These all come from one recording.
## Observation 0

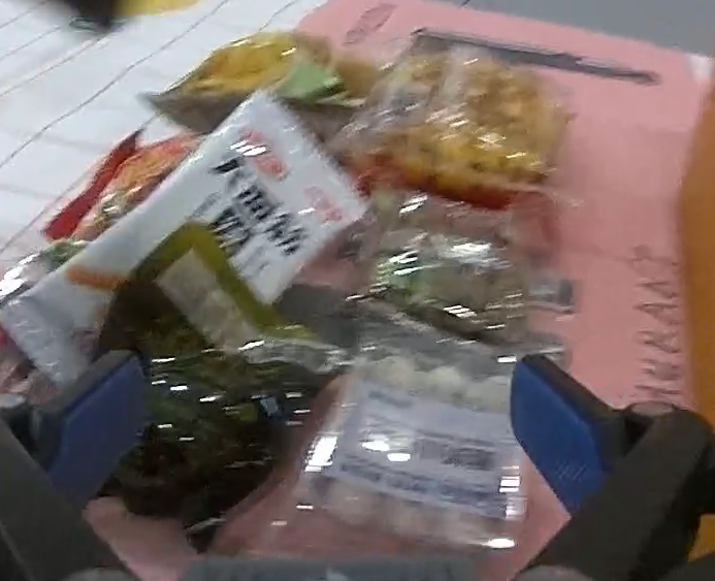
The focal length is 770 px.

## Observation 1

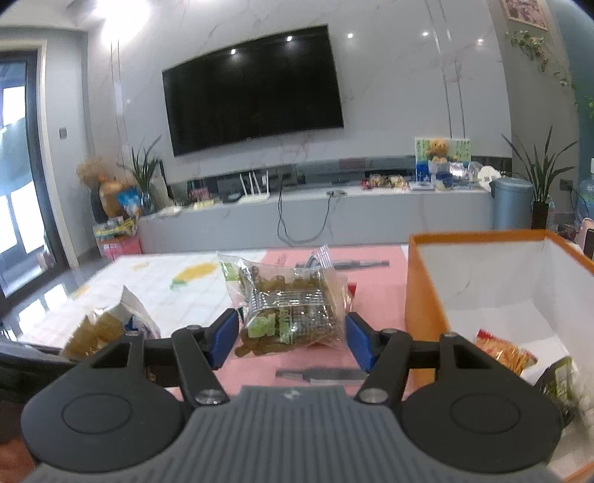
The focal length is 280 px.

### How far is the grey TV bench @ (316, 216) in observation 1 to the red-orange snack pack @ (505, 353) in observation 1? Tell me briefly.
roughly 1.364 meters

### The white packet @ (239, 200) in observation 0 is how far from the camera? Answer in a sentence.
I'd say 0.258 meters.

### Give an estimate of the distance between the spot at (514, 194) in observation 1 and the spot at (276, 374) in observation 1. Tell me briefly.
1.403 meters or so.

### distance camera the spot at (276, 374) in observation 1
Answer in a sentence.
That's 0.271 meters.

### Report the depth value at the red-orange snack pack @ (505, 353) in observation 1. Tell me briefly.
Depth: 0.183 meters.

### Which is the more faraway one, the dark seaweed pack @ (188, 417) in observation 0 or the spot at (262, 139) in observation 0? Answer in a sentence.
I'd go with the spot at (262, 139) in observation 0.

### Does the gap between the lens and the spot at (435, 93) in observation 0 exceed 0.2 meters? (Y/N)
Y

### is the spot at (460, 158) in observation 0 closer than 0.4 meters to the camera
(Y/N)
Y

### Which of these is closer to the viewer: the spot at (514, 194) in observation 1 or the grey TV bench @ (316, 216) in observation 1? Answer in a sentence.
The closer one is the spot at (514, 194) in observation 1.

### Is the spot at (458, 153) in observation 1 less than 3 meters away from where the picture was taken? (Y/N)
Y

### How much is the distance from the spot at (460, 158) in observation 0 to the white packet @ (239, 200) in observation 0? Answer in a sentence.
I'd say 0.093 meters.

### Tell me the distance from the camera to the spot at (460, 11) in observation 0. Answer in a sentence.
That's 0.560 meters.

